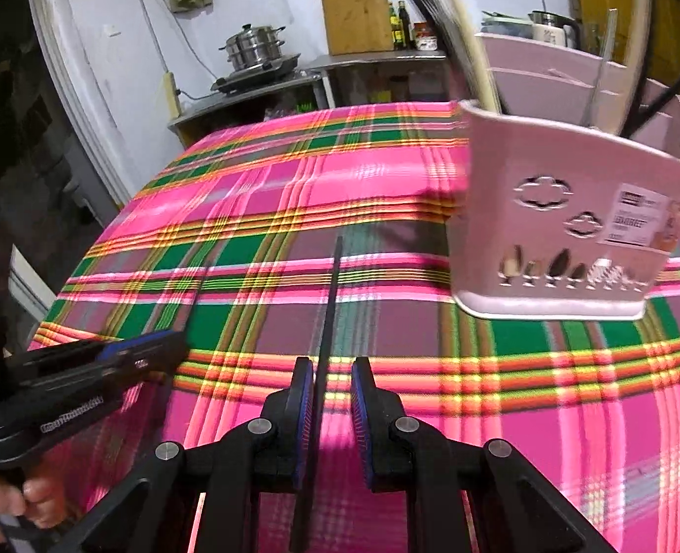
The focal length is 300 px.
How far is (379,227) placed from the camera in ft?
0.73

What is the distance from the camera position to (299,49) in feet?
4.04

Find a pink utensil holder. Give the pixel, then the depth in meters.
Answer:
(578, 237), 0.108 meters

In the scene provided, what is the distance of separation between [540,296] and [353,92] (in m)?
1.41

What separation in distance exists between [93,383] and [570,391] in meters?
0.23

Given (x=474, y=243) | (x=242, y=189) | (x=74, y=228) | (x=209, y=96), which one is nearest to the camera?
(x=474, y=243)

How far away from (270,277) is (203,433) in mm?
114

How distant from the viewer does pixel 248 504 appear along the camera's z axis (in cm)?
4.7

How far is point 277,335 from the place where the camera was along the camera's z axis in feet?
0.57

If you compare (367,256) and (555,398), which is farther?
(367,256)

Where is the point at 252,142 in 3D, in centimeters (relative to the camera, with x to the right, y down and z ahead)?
(-14.0, -21.9, 44.4)

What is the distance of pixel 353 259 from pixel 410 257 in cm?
3.9

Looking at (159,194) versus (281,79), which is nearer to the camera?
(159,194)

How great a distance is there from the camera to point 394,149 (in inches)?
12.25

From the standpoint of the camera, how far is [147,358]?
145 millimetres

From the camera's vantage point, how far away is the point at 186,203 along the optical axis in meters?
0.33

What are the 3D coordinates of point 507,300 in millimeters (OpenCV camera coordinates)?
(92, 12, 147)

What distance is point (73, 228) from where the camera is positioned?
2.27 metres
